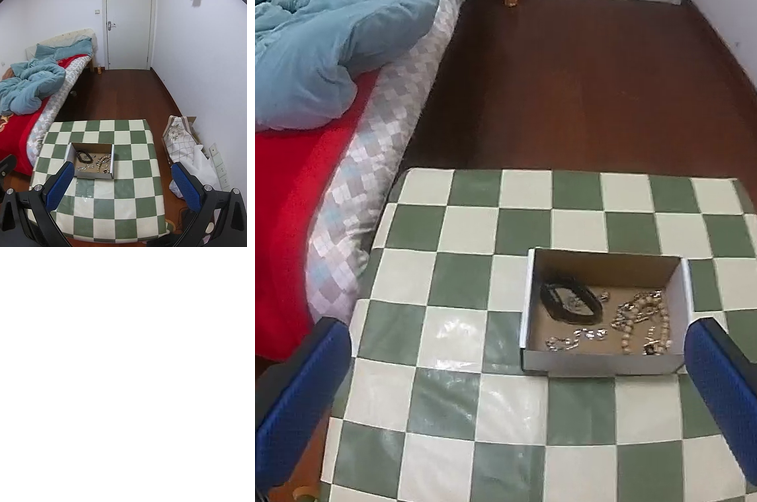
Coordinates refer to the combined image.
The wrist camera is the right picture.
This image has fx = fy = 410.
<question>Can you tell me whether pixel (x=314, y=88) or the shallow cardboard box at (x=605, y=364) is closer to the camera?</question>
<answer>shallow cardboard box at (x=605, y=364)</answer>
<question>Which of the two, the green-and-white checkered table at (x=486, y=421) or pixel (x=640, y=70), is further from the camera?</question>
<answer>pixel (x=640, y=70)</answer>
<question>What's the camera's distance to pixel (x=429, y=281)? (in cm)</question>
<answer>51.7</answer>
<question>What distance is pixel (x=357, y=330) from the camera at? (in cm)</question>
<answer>48.0</answer>
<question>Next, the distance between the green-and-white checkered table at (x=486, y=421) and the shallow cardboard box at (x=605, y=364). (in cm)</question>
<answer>14.2</answer>
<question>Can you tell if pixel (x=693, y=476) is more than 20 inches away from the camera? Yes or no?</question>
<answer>No</answer>
